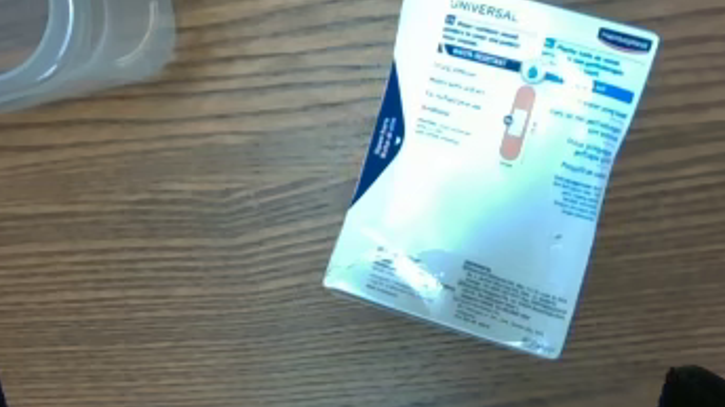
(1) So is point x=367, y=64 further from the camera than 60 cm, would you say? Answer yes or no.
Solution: no
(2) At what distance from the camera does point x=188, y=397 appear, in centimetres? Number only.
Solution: 28.5
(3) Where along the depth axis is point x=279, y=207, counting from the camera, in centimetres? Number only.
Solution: 27.0
